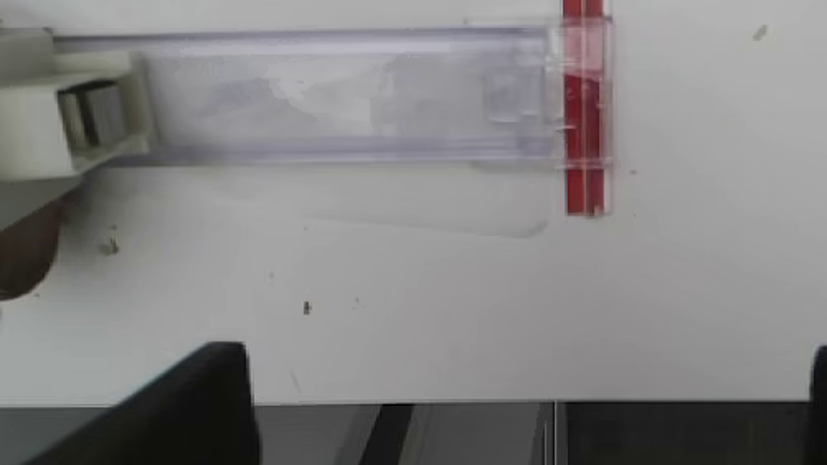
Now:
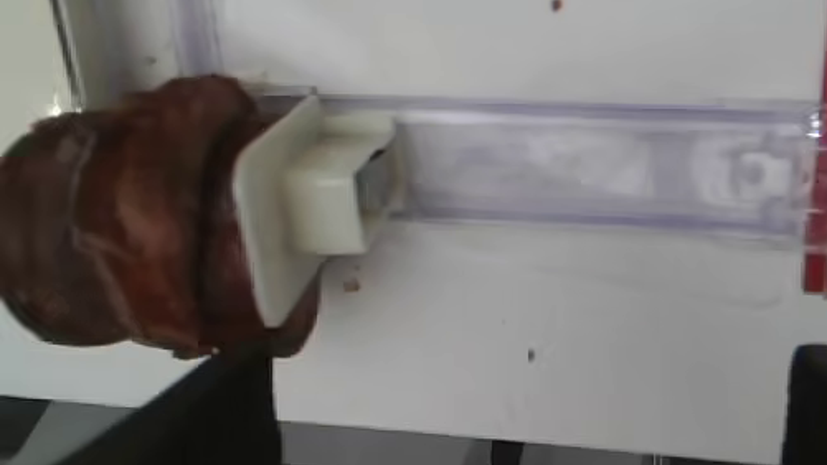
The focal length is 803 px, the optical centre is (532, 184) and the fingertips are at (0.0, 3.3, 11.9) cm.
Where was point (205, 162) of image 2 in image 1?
out of view
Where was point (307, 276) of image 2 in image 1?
[27, 210]
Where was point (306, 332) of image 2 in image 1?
[31, 277]
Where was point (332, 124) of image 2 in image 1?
[63, 60]
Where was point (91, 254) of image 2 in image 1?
out of view
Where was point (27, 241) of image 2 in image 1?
out of view
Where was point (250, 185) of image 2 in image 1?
out of view
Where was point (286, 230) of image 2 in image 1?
out of view
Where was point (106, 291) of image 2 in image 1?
out of view
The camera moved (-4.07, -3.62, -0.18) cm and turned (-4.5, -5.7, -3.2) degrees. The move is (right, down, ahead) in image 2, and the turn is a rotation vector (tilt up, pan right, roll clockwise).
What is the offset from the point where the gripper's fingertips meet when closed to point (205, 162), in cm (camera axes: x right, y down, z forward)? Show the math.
In image 1: out of view, so can't triangulate
Depth ≈ 17.1 cm
Right of the camera = (x − centre x) × depth ÷ focal length = (205 − 532) × 17.1 ÷ 803 = -7.0 cm
Down from the camera = (y − centre y) × depth ÷ focal length = (162 − 184) × 17.1 ÷ 803 = -0.5 cm
From the fingertips = (right, down, depth) − fingertips = (-7.0, -0.5, 17.1) − (0.0, 3.3, 11.9) = (-7.0, -3.8, 5.2) cm
Between the fingers? no
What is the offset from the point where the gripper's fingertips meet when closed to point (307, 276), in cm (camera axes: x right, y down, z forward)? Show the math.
In image 1: (27, 210)
Lens distortion: small
Without the rotation = (27, 210) rotated by (4.5, 5.7, 3.2) degrees = (133, 123)
Disparity in x = 133 − 307 = -174 px
Pixels from centre = 133 − 532 = -399 px
Depth = (focal length × move right − pixels from centre × move ahead) ÷ disparity = (803 × (-4.07) − (-399) × (-0.18)) ÷ (-174) = (-3268.21 − 71.82) ÷ (-174) = -3340.03 ÷ (-174) = 19.2 cm
Right of the camera = (x − centre x) × depth ÷ focal length = (307 − 532) × 19.2 ÷ 803 = -5.4 cm
Down from the camera = (y − centre y) × depth ÷ focal length = (276 − 184) × 19.2 ÷ 803 = 2.2 cm
From the fingertips = (right, down, depth) − fingertips = (-5.4, 2.2, 19.2) − (0.0, 3.3, 11.9) = (-5.4, -1.1, 7.3) cm
Between the fingers? no
